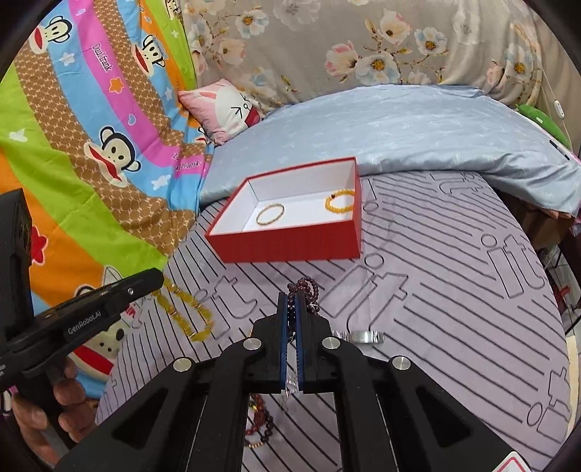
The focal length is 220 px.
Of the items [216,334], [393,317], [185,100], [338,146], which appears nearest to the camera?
[393,317]

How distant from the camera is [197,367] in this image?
0.066 m

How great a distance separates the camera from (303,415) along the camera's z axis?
0.566 feet

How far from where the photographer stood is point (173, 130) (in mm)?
719

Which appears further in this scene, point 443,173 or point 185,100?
point 185,100

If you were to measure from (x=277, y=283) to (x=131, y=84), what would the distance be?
0.846m

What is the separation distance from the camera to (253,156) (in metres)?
0.624

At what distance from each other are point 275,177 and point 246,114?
761 millimetres

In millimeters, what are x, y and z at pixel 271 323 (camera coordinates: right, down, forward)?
(-9, 34, 94)

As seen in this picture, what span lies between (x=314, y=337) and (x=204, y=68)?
1.313m

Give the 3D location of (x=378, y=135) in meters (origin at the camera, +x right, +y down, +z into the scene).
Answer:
(0.218, -0.272, 0.487)

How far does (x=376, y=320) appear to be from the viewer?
0.725ft

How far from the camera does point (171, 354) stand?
10.51 inches

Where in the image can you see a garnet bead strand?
(307,291)

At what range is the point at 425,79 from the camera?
74.5cm

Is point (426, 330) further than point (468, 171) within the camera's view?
No

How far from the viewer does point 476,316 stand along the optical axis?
171 mm

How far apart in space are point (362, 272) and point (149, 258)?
44.9cm
